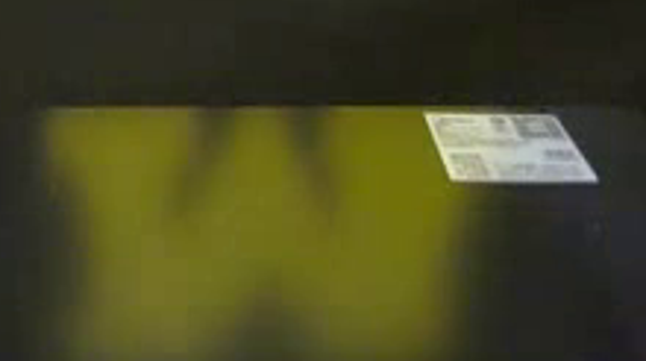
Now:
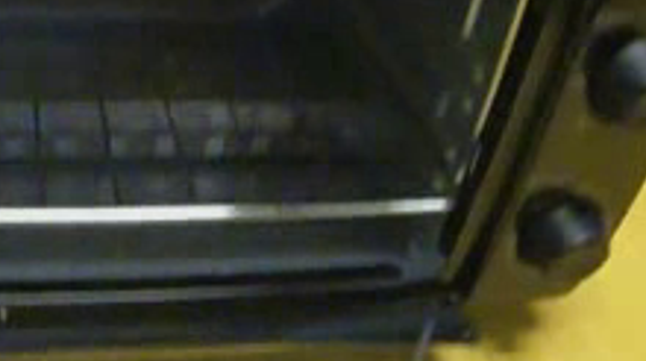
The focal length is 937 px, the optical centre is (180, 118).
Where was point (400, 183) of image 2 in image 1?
out of view
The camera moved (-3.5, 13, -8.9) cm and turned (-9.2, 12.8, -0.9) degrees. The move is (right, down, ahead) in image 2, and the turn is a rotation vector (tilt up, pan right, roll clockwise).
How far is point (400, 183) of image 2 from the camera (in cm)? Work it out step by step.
Match in image 1: out of view, so can't triangulate
Depth ≈ 32.6 cm
